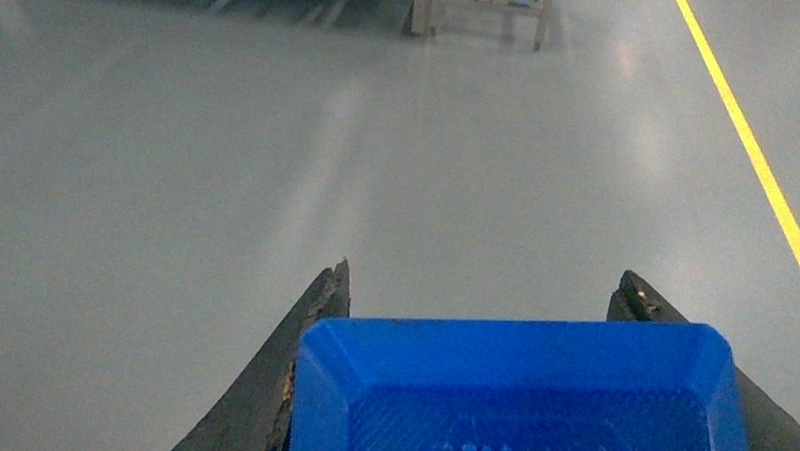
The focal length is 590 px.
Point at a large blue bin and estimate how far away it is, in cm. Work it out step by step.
Position in the image: (413, 409)
Edge pixels: (295, 408), (740, 408)
Span in pixels = 740 - 295 = 445 px
Physical span: about 4.9 cm
Distance = focal length * physical span / span in pixels = 590 * 4.9 / 445 = 6.5 cm
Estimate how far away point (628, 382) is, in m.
0.063
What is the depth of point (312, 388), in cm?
6.4
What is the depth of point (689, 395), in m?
0.061
